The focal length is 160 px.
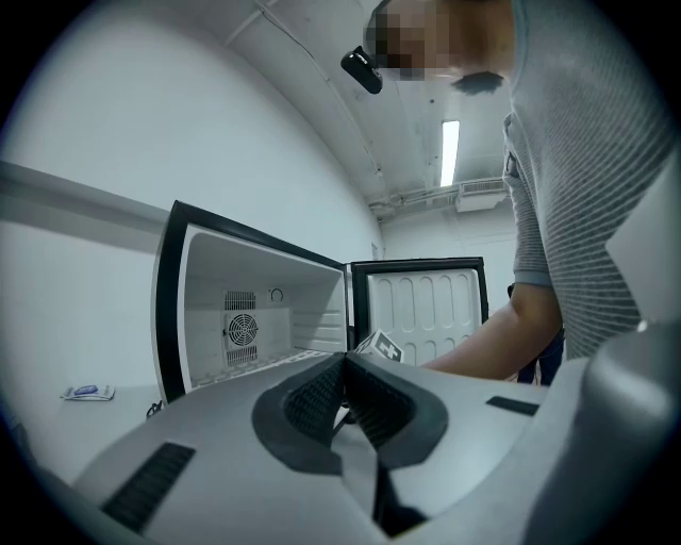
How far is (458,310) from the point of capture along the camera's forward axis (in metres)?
0.397

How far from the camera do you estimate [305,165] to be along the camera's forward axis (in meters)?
1.430

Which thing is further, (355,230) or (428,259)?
(355,230)

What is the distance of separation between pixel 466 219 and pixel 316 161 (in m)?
3.186

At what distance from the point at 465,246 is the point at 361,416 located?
12.357 ft

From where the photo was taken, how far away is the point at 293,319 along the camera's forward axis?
1.690ft

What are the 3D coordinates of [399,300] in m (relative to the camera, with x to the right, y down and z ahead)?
(0.157, 0.082, 0.418)

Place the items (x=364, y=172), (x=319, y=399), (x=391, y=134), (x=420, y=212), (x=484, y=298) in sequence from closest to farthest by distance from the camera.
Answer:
1. (x=319, y=399)
2. (x=484, y=298)
3. (x=391, y=134)
4. (x=364, y=172)
5. (x=420, y=212)

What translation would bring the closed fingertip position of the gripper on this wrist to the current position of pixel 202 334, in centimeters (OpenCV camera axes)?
(-31.9, 9.1, 16.9)

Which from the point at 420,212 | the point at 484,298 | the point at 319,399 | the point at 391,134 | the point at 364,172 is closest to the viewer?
the point at 319,399

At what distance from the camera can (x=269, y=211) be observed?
39.34 inches

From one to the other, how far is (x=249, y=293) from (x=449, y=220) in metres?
3.818

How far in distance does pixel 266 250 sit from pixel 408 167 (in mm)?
2835

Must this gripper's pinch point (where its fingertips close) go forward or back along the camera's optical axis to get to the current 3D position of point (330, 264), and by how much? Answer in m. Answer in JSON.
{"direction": "forward", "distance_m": 0.297}

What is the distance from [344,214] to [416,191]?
1.724m

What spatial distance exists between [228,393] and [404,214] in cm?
388.0

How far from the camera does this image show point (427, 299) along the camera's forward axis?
41.2cm

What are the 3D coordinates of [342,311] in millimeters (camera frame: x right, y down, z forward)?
(1, 115, 442)

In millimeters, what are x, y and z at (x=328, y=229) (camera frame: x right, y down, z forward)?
(-139, -429, 1635)

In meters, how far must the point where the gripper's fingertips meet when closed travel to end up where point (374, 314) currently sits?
0.317

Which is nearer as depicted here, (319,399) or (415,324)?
(319,399)

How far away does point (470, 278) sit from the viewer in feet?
1.334

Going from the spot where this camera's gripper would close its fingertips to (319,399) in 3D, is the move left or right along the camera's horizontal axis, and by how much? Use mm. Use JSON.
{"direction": "left", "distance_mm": 20}

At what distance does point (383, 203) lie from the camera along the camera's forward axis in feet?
10.005

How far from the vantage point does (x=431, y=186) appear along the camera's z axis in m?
2.608

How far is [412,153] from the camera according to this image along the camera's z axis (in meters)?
1.965

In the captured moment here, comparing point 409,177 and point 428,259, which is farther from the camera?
point 409,177
